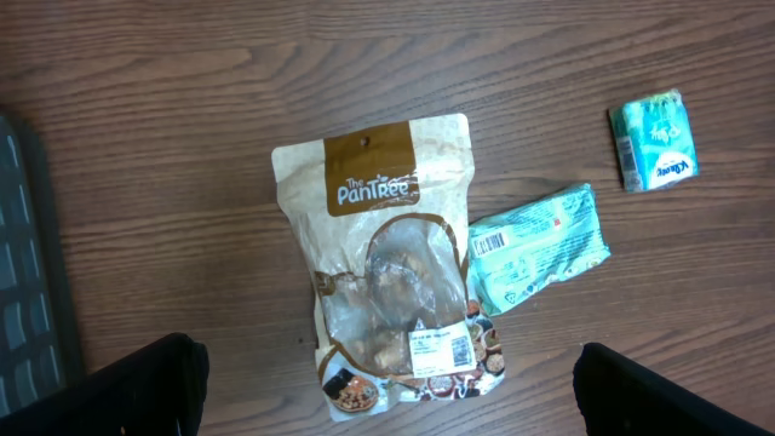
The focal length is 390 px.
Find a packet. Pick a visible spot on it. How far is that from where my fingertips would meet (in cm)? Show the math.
Where the fingertips would meet: pixel (385, 358), depth ≈ 9.5 cm
Packet: pixel (372, 183), depth ≈ 29.0 cm
Ahead = object depth - fingertip depth = 29.0 - 9.5 = 19.5 cm
Right of the fingertips ≈ -1.2 cm
Down from the fingertips ≈ -6.0 cm
Total distance = sqrt(ahead^2 + right^2 + down^2) = sqrt(19.5^2 + (-1.2)^2 + (-6.0)^2) = 20.4 cm
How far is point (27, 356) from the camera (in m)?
0.240
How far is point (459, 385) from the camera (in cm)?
30.9
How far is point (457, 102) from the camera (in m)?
0.328
